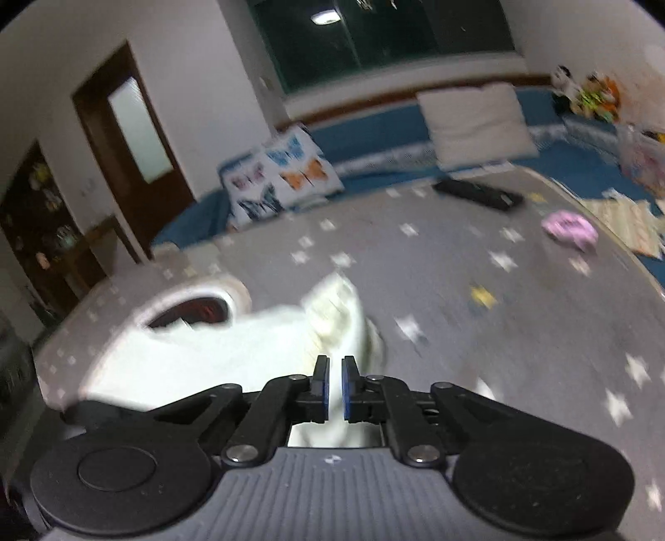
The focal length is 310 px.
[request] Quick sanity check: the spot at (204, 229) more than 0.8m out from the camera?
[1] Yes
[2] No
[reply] [1]
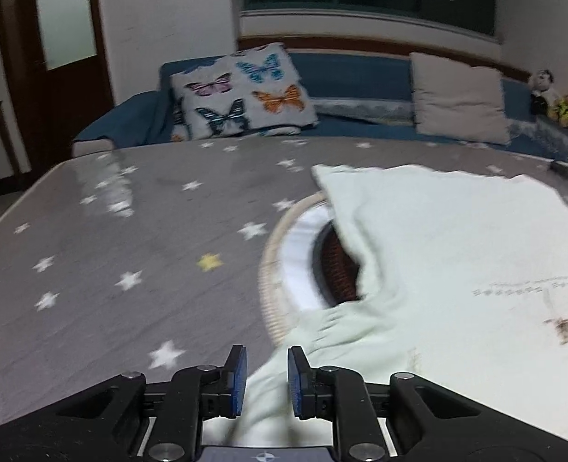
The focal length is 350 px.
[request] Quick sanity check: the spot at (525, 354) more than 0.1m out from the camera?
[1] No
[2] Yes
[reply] [2]
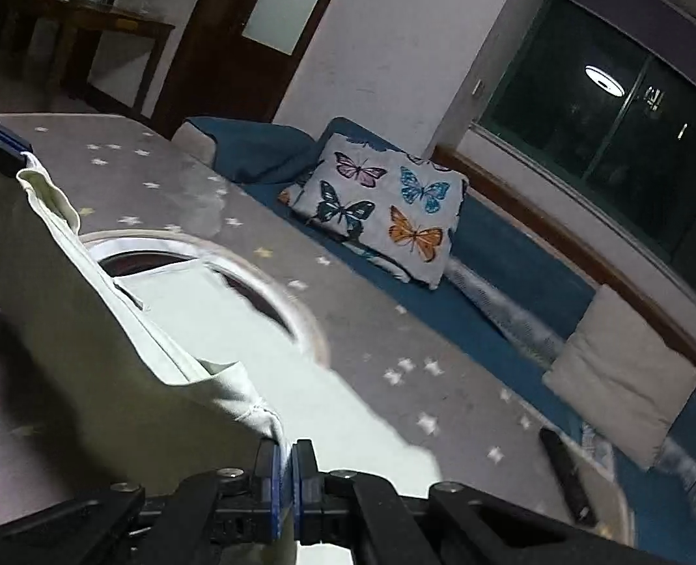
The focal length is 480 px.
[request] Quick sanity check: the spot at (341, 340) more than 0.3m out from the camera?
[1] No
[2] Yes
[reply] [2]
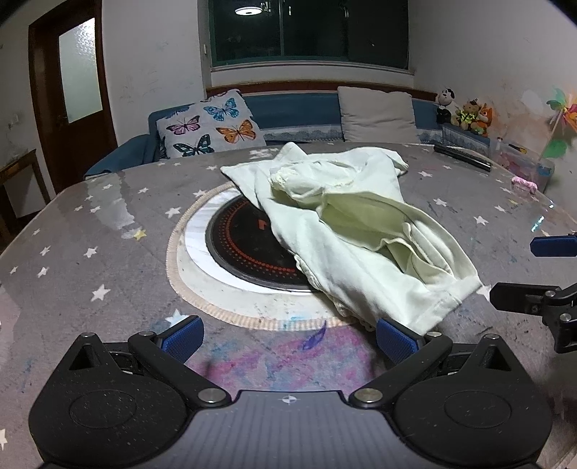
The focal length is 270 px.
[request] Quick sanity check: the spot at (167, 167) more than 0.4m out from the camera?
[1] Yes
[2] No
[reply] [1]
